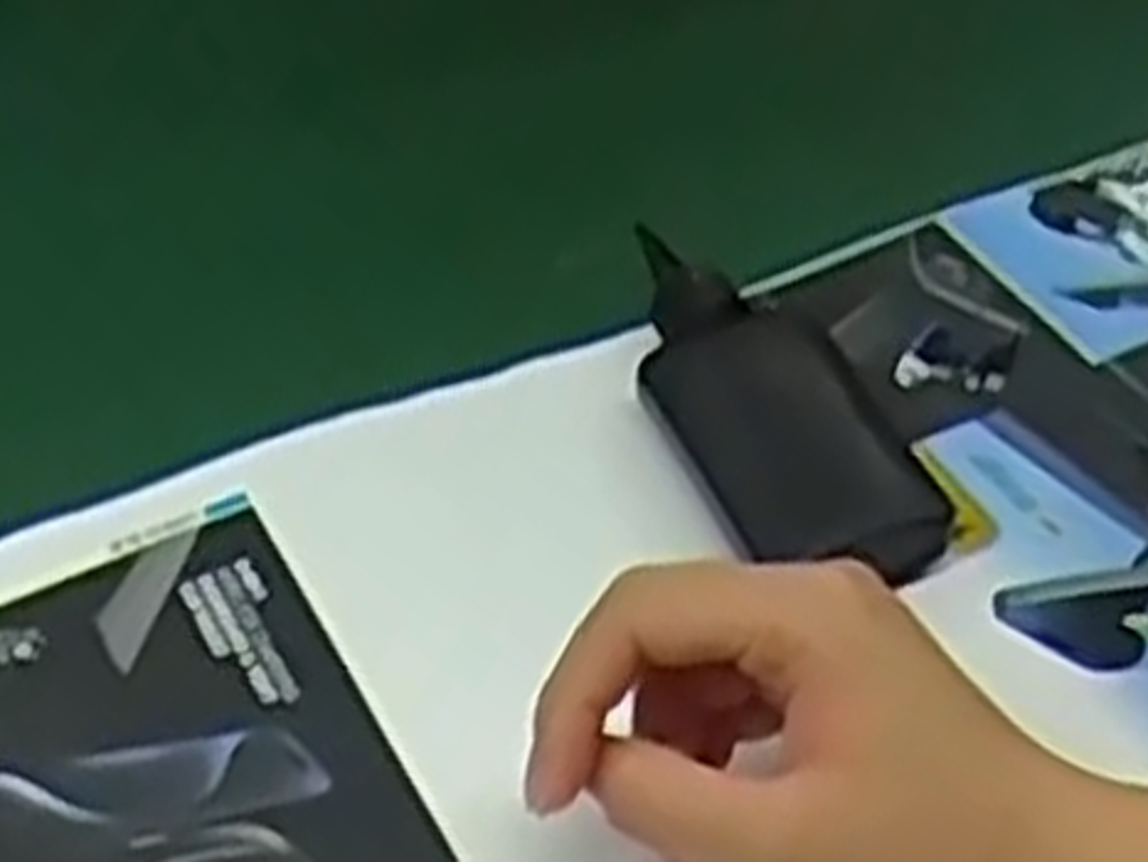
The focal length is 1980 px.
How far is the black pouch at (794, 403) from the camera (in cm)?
54.8
